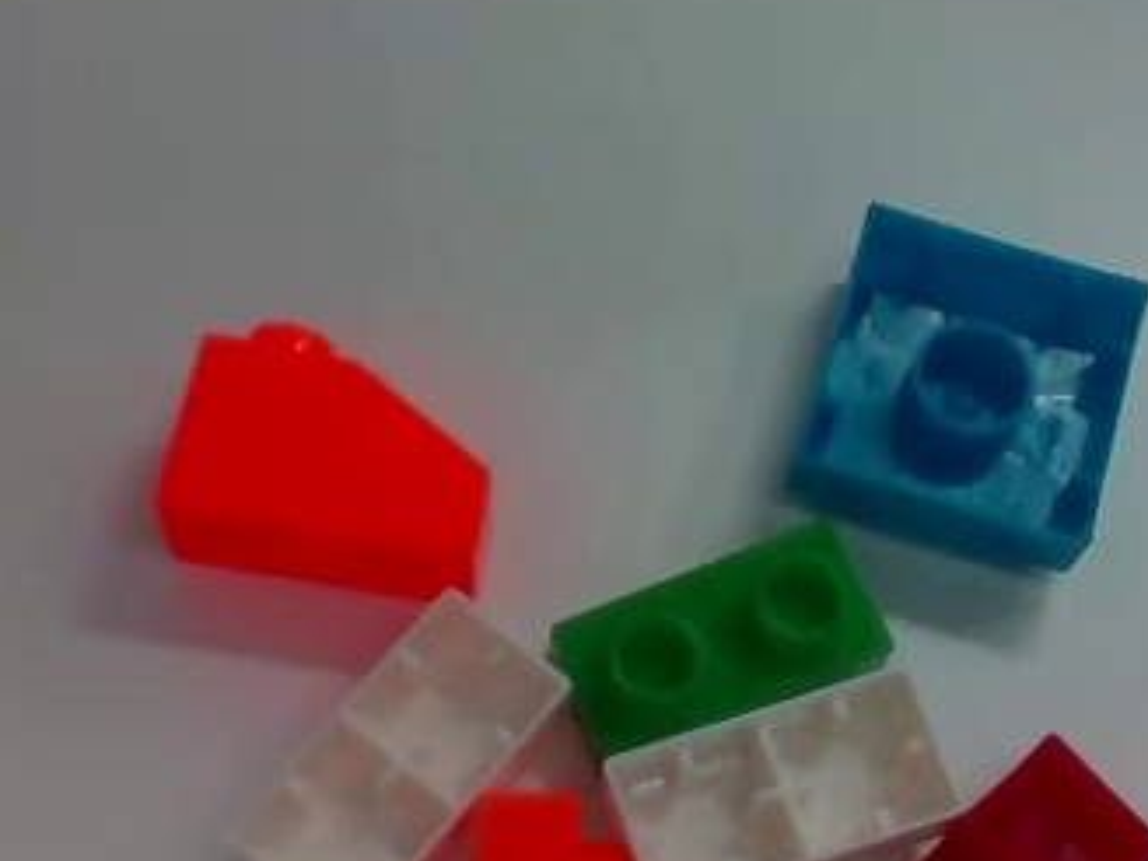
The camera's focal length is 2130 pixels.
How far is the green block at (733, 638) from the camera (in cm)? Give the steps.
True size ≈ 3.0 cm
Endpoints: (576, 701), (862, 587)
Size in pixels = √((862 - 576)² + (701 - 587)²) = 308 px
Depth = focal length · true size / size in pixels = 2130 · 3.0 / 308 = 20.7 cm
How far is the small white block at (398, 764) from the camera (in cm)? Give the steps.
True size ≈ 1.5 cm
Endpoints: (337, 712), (459, 817)
Size in pixels = √((459 - 337)² + (817 - 712)²) = 161 px
Depth = focal length · true size / size in pixels = 2130 · 1.5 / 161 = 19.8 cm
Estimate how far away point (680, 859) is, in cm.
19.5
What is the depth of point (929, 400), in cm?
21.5
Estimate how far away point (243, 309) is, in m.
0.23
